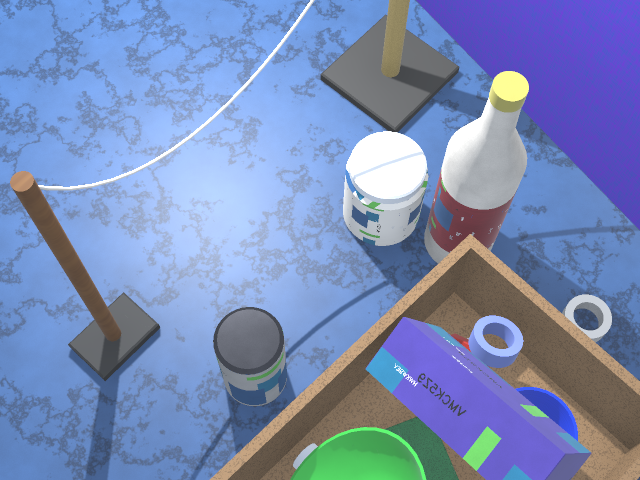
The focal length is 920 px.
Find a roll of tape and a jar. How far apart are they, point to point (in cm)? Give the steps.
Roll of tape: at (492, 353), depth: about 88.1 cm
Jar: at (384, 188), depth: about 92.9 cm
Difference across the image: about 18.9 cm
Depth difference = 92.9 - 88.1 = 4.8 cm
Distance = sqrt(difference across the image^2 + depth difference^2) = sqrt(18.9^2 + 4.8^2) = 19.5 cm
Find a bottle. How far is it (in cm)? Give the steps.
Location: (480, 172)
Edge pixels: (444, 159), (520, 179)
Span in the image = sqrt((520 - 444)^2 + (179 - 159)^2) = 79 px
Actual span: about 7.2 cm
Distance from the camera = focal length * actual span / span in the image = 920 * 7.2 / 79 = 83.8 cm
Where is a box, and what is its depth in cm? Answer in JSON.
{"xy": [473, 407], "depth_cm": 77.8}
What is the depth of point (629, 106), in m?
1.221
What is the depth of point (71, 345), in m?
0.960
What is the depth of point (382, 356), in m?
0.829
